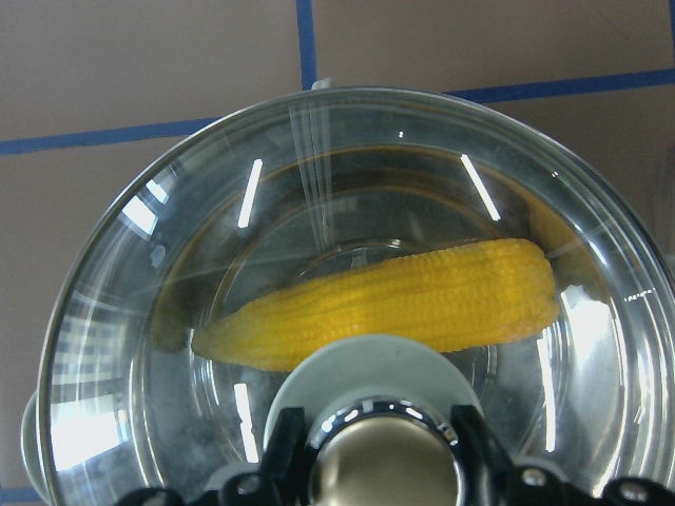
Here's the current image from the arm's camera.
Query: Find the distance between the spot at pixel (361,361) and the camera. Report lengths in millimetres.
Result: 158 millimetres, roughly.
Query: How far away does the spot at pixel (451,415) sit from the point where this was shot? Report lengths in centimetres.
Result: The depth is 14.7 centimetres.
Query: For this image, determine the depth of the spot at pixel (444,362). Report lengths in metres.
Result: Close to 0.159 metres.
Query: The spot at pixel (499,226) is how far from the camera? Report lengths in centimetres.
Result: It's about 23.6 centimetres away.
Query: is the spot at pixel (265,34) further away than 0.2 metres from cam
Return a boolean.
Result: true
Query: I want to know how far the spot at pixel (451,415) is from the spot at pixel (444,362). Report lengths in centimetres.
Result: approx 1.8 centimetres
